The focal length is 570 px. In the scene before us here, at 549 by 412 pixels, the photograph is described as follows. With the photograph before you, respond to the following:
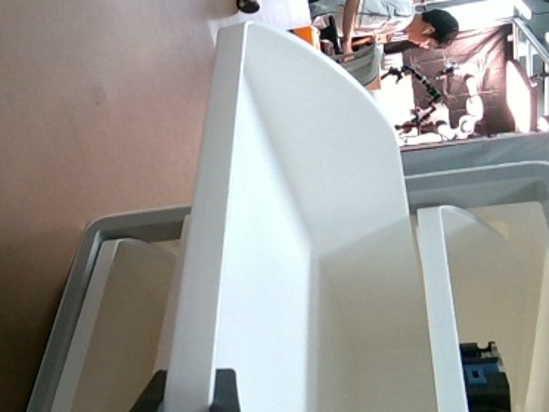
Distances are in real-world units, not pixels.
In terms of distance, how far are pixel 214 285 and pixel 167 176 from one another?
1.188ft

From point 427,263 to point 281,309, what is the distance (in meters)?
0.081

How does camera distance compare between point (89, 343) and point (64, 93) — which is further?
point (64, 93)

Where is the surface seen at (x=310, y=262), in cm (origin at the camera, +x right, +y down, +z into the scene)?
(2.0, 3.2, 33.3)

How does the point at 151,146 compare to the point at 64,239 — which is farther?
the point at 151,146

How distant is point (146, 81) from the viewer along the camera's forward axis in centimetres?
48.4

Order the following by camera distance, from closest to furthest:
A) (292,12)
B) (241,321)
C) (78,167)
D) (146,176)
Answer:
1. (241,321)
2. (78,167)
3. (146,176)
4. (292,12)

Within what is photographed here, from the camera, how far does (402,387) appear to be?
1.105 ft

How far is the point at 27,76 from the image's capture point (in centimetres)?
32.6

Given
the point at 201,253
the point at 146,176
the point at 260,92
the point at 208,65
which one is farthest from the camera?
the point at 208,65

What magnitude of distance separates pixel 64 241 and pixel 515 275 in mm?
277

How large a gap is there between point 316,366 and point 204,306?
6.63 inches

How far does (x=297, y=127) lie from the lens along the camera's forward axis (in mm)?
272

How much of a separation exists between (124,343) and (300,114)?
173 mm

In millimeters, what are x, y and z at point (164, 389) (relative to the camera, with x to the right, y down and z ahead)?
(-28, 46, 145)

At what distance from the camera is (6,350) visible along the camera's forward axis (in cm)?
29.3

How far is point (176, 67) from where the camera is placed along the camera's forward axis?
550 mm

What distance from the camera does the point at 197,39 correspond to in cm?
61.2

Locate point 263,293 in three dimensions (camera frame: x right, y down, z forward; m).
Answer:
(-0.006, 0.039, 0.260)

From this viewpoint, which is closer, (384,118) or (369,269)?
(384,118)

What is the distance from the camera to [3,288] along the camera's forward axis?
29.5cm

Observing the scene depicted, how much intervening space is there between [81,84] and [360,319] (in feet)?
0.801

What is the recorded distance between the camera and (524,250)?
34.4 cm
